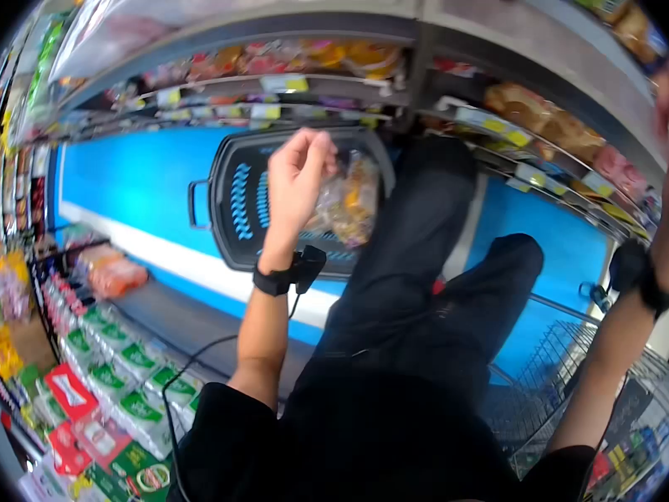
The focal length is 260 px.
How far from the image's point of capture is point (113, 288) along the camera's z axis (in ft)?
3.245

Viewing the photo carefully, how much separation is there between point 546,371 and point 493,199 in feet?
1.928

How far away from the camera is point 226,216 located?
69.5 centimetres

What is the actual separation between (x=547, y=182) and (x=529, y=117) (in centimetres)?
30.0

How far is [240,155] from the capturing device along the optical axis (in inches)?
26.95

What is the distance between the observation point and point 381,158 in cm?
55.4

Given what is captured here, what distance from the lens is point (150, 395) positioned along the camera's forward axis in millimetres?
606

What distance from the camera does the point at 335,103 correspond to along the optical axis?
534 mm

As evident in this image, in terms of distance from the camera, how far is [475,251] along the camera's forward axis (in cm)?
85.3

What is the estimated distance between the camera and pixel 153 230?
1553 millimetres

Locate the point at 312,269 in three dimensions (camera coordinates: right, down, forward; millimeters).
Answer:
(-30, 25, 347)

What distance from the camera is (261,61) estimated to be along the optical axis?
0.353 m

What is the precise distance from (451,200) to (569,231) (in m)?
0.728

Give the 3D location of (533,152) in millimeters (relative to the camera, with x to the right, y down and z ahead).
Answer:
(367, -187, 343)

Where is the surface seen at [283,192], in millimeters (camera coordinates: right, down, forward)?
(-54, -63, 266)
